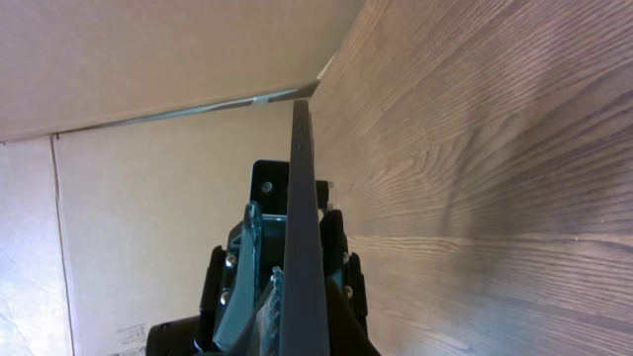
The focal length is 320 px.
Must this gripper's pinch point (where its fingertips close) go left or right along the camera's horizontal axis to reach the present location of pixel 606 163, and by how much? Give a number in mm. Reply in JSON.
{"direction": "right", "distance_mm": 225}

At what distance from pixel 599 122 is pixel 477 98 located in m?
0.119

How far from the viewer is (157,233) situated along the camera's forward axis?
0.867 m

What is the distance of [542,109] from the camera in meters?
0.281

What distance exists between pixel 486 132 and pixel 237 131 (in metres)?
0.731

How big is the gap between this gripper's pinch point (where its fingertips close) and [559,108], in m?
0.285

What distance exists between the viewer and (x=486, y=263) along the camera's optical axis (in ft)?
1.274

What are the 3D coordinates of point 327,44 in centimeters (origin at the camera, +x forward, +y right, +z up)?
(68.7, 3.0, 28.3)

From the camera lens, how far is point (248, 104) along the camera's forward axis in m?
0.958

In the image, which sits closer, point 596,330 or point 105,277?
point 596,330

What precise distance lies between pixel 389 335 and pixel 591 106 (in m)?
0.639

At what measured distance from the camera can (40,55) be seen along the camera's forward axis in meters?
0.465

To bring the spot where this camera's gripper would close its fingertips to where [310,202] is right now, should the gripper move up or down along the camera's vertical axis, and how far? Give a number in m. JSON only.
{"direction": "up", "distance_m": 0.027}

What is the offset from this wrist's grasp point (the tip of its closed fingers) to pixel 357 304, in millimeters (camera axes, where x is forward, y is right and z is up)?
(113, 29, -48)

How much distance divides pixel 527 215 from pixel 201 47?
0.547m

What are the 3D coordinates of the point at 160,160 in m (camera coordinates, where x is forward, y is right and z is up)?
(0.886, -0.424, 0.043)

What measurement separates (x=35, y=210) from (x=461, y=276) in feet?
3.174

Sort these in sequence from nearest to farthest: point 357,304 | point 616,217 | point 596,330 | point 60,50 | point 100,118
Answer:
point 357,304, point 616,217, point 596,330, point 60,50, point 100,118

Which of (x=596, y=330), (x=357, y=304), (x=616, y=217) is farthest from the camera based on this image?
(x=596, y=330)

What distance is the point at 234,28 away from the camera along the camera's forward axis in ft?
1.718

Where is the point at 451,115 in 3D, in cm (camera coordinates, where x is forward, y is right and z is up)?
(38.6, 16.6, 7.4)

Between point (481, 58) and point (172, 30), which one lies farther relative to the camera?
point (172, 30)

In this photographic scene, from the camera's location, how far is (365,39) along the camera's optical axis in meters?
0.530

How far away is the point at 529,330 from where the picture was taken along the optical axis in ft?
1.144

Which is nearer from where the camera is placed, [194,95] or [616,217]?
[616,217]

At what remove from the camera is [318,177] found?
950 mm

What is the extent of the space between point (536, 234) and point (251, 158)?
75.7 centimetres
